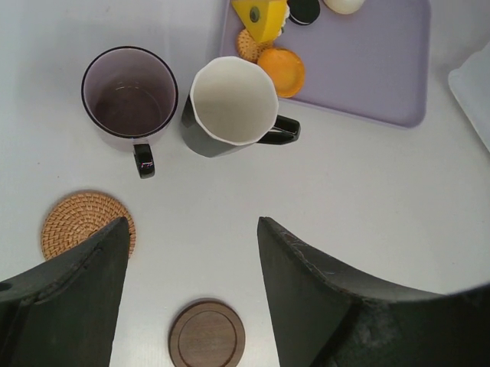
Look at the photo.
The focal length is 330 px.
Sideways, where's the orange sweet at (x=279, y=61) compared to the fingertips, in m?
right 0.104 m
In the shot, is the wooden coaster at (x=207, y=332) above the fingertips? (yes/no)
no
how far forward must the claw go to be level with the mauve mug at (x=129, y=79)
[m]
0.240 m
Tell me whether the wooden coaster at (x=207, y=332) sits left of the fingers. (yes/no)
no
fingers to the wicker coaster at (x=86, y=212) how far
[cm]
24.5 cm
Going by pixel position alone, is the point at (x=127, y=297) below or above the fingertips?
below
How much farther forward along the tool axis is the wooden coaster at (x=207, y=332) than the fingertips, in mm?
27 mm
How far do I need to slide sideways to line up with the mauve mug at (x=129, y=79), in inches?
left 2.9 in
